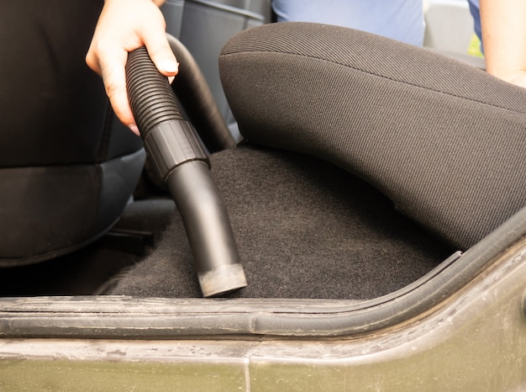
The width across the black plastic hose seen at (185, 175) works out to 5.8 centimeters.
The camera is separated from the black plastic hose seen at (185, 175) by 104.6 centimeters.
